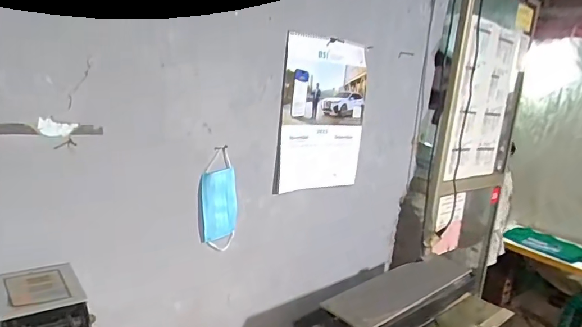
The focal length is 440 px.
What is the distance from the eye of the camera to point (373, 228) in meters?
1.646

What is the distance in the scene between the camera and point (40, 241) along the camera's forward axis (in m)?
0.818

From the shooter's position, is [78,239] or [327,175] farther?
[327,175]

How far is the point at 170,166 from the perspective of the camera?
38.63 inches

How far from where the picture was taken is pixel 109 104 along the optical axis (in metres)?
0.864

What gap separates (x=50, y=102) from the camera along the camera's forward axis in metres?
0.797

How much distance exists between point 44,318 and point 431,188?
131.9 centimetres

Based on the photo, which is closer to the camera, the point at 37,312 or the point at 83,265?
the point at 37,312

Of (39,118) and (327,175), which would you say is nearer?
(39,118)

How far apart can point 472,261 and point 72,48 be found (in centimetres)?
209.9

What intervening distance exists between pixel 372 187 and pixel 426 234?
0.287 m

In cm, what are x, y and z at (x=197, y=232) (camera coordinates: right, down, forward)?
(-22.5, 16.7, 105.6)

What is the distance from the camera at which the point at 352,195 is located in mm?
1559

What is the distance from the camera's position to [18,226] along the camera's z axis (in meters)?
0.796

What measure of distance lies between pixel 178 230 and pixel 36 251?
11.64 inches

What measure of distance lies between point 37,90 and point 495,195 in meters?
1.921

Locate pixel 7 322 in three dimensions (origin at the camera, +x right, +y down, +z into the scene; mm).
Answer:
(-440, 247, 679)

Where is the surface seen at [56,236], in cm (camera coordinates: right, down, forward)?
(-44.7, 13.9, 83.5)

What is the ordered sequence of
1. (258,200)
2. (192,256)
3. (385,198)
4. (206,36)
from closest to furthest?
(206,36) < (192,256) < (258,200) < (385,198)

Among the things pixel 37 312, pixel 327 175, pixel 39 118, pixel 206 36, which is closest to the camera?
pixel 37 312

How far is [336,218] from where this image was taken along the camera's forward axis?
154.2 centimetres

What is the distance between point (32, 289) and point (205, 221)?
1.302 feet

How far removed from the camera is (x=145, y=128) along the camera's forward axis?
0.925 meters
